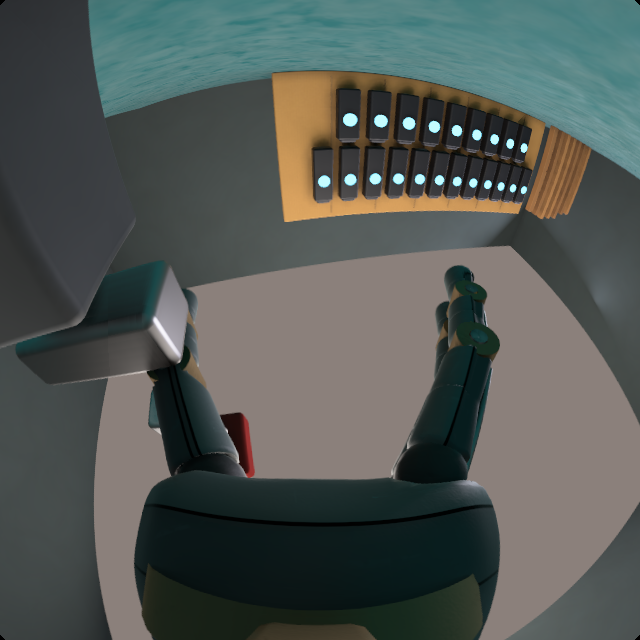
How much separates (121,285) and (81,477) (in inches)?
84.80

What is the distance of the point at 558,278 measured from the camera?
232.2 centimetres

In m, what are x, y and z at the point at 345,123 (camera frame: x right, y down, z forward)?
(0.089, -0.684, 0.767)

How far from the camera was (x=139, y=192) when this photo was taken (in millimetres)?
1659

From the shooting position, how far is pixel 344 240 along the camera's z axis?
2.521 m

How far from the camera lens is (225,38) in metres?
0.157

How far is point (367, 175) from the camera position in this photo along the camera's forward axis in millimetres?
947

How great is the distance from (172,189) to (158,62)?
1.979m

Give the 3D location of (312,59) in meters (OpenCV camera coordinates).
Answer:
(-0.016, -0.555, 0.386)

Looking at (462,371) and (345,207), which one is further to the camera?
(345,207)

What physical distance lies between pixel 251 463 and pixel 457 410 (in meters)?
0.171

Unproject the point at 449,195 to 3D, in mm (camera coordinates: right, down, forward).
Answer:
(605, -582, 1072)

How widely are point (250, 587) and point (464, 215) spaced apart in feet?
10.548

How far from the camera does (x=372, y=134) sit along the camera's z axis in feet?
2.685

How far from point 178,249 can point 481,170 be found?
7.737ft

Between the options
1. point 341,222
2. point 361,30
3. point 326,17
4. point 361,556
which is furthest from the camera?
point 341,222

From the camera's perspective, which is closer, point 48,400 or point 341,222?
point 48,400

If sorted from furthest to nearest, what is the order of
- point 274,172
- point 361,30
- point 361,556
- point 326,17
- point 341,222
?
point 341,222 > point 274,172 > point 361,30 > point 326,17 > point 361,556

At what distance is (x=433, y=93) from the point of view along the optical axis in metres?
0.738

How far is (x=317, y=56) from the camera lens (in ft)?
1.137

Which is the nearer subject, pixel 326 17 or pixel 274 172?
pixel 326 17

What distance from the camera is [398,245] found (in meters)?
2.699

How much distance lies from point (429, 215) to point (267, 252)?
1670 mm
